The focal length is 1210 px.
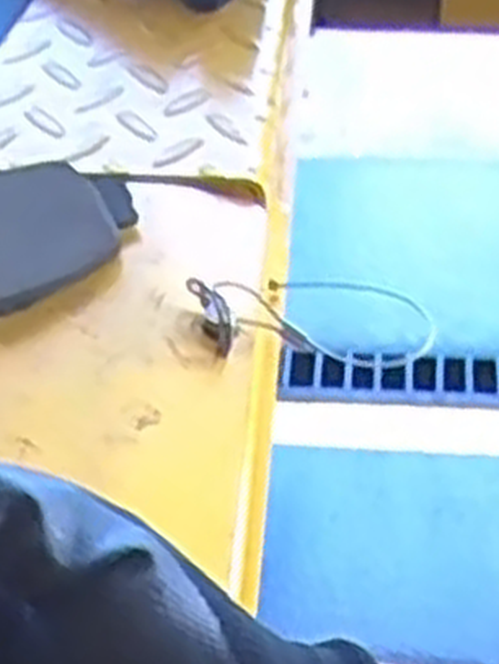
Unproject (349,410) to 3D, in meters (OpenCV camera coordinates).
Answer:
(0.176, 0.138, 2.130)

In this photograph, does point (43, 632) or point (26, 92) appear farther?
point (26, 92)

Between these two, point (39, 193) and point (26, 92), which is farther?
point (26, 92)

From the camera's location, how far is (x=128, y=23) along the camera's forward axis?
63.1 cm

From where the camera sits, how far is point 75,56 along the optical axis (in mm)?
602

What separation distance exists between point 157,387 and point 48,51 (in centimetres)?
23.3

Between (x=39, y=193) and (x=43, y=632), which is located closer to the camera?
(x=43, y=632)

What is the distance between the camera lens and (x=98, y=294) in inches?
18.60

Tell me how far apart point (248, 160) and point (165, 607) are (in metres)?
0.295

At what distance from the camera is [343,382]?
2.122 m

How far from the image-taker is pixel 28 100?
0.575 metres

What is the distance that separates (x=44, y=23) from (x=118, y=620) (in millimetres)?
415

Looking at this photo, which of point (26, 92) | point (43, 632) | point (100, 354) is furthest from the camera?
point (26, 92)

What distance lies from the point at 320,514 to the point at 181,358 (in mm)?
1440

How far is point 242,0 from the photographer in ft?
2.094

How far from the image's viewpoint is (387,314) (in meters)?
2.275

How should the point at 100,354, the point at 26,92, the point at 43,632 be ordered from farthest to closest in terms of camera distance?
the point at 26,92, the point at 100,354, the point at 43,632

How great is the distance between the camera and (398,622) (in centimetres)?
178.0

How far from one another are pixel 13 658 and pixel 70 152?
0.316 metres

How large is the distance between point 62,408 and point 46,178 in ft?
0.364

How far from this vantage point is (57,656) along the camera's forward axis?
274 mm

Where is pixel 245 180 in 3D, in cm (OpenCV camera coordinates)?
(-0.2, -6.5, 52.8)

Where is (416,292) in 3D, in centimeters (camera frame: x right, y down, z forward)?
(31.9, -7.4, 231.9)
